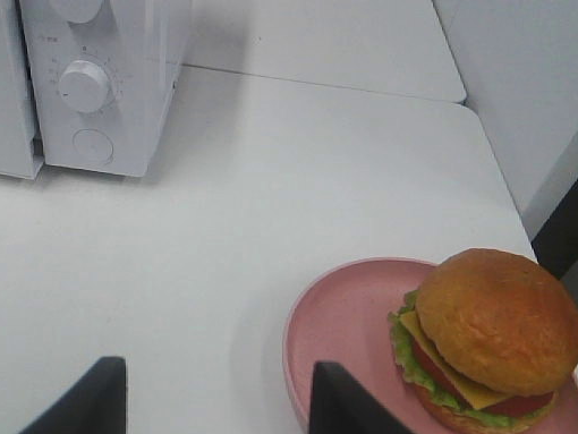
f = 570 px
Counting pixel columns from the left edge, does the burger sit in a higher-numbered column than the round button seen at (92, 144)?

yes

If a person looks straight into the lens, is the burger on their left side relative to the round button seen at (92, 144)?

yes

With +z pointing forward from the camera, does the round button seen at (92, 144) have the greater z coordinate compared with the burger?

yes

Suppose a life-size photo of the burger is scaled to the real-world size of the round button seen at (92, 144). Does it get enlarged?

no

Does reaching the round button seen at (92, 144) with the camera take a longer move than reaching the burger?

yes

